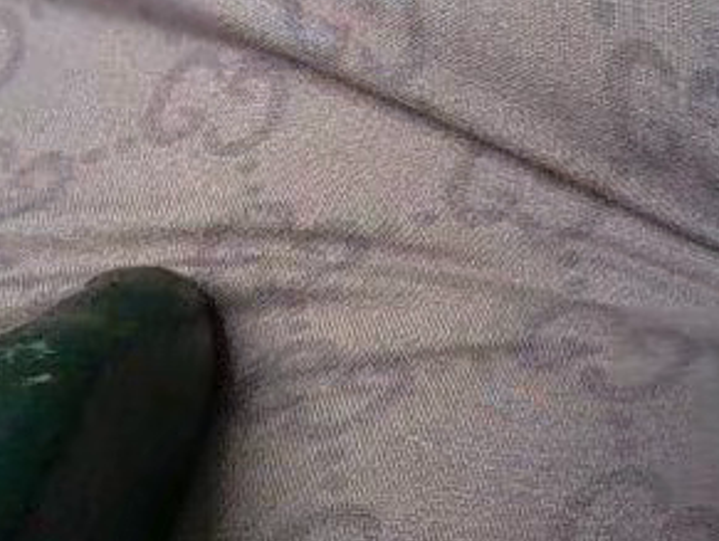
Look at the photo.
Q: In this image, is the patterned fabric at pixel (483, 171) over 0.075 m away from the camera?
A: Yes.
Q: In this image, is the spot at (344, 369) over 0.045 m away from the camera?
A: Yes.
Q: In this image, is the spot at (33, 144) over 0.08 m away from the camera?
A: Yes.
